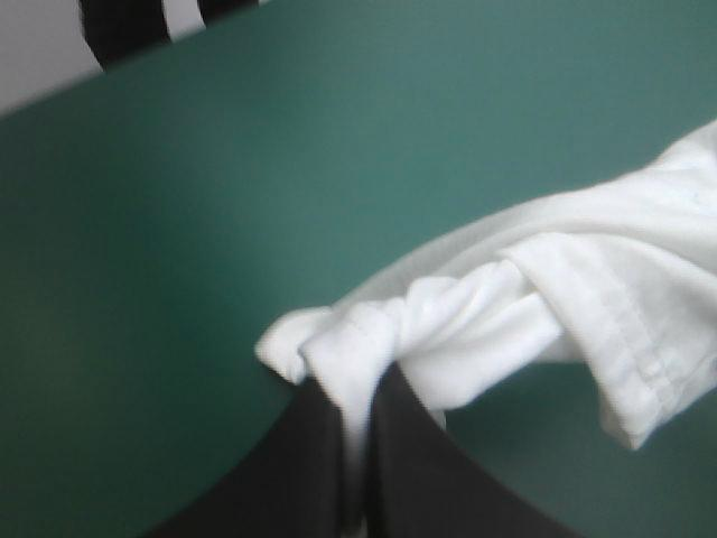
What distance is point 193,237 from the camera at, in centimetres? 48.9 cm
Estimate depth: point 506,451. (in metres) 0.399 m
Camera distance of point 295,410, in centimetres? 8.9 cm
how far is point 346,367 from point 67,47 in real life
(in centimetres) 153.3 cm
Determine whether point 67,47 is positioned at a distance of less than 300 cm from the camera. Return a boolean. true
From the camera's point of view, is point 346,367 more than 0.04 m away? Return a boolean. true
